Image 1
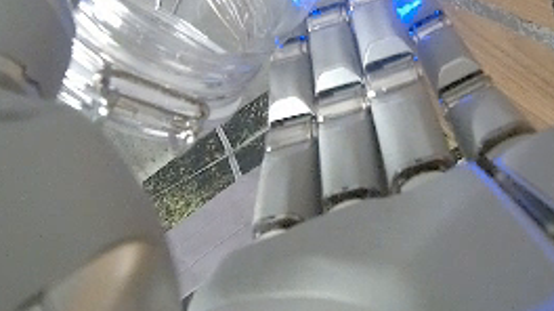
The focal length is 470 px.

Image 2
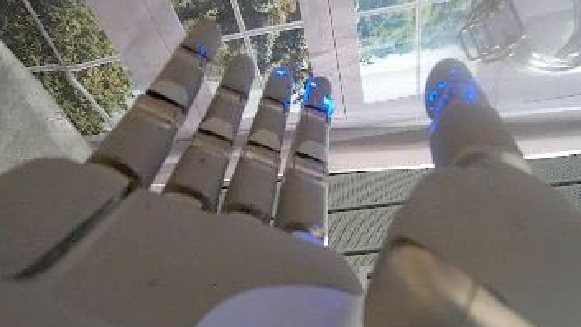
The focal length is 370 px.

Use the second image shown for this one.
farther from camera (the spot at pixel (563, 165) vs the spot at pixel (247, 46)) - The spot at pixel (563, 165)
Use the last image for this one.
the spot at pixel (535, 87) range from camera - 0.745 m
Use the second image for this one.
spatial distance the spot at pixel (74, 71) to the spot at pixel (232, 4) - 0.383 m
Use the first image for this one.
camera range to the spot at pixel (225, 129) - 1.044 m
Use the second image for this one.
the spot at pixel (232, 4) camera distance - 0.660 m
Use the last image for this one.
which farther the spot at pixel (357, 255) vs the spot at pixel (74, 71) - The spot at pixel (357, 255)
